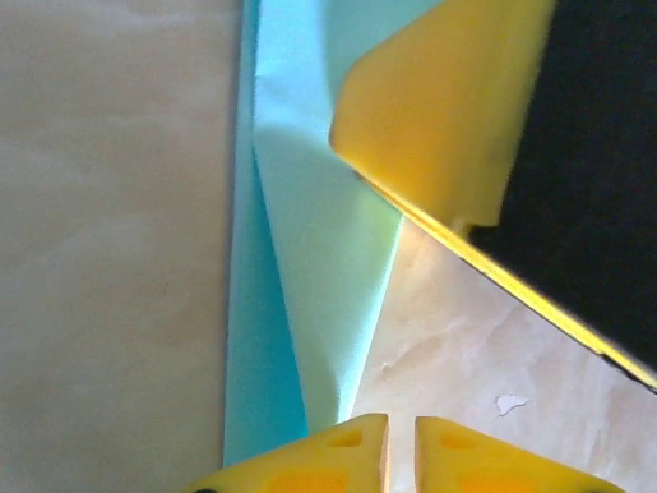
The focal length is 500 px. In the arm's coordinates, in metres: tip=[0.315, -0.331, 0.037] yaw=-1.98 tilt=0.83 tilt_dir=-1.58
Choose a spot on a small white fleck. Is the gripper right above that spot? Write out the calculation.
Small white fleck: pixel (507, 402)
Where the gripper would land: (338, 407)
Gap right in the picture ≈ 0.063 m
Gap up in the picture ≈ -0.020 m
Picture right, in the arm's axes = (cos(yaw), sin(yaw)) = (cos(-1.98), sin(-1.98)) = (-0.398, -0.917)
Picture up, in the arm's axes = (-sin(yaw), cos(yaw)) = (0.917, -0.398)
Move = gap right × picture right + gap up × picture up = 0.063 × (-0.398, -0.917) + (-0.020) × (0.917, -0.398) = (-0.043, -0.050) m
New position = tip + move = (0.315, -0.331) + (-0.043, -0.050) = (0.272, -0.381) m
Length of the move = √((-0.043)² + (-0.050)²) = 0.066 m
Lined up (within 0.02 m)? 0.066 ≥ 0.02, so no
